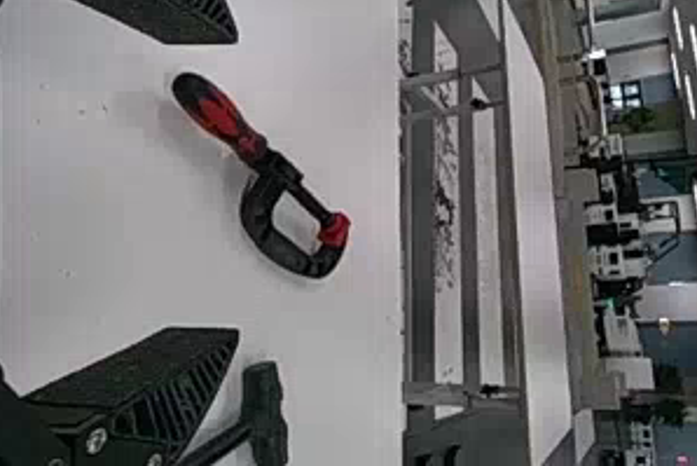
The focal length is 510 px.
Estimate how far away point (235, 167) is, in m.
0.37
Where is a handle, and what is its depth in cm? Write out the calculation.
Location: (202, 99)
Opposite edges: (178, 76), (261, 158)
Apparent size = √((261 − 178)² + (158 − 76)²) = 117 px
Real size ≈ 7.6 cm
Depth = focal length × real size / apparent size = 510 × 7.6 / 117 = 33.1 cm
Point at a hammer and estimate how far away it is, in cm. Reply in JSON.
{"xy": [260, 427], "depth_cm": 33.5}
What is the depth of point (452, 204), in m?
3.02
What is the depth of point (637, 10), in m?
11.07
